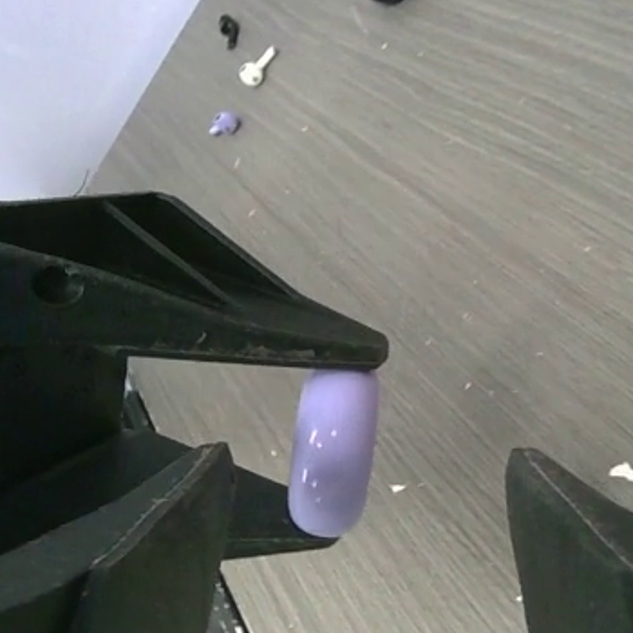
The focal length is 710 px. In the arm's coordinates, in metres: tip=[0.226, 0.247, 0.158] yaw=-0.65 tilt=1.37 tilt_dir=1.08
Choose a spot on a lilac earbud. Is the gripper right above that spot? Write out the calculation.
Lilac earbud: pixel (333, 453)
Where the gripper would land: (624, 561)
Gap right in the image: about -0.016 m
Gap up in the image: about 0.006 m
Image right, in the arm's axes = (cos(yaw), sin(yaw)) = (cos(-0.65), sin(-0.65)) = (0.796, -0.605)
Image up, in the arm's axes = (-sin(yaw), cos(yaw)) = (0.605, 0.796)
Move = gap right * image right + gap up * image up = -0.016 * (0.796, -0.605) + 0.006 * (0.605, 0.796) = (-0.009, 0.014) m
Target = tip + move = (0.226, 0.247) + (-0.009, 0.014) = (0.217, 0.261) m
Distance to move = sqrt((-0.009)^2 + 0.014^2) = 0.017 m
Lined up (within 0.02 m)? 0.017 < 0.02, so yes
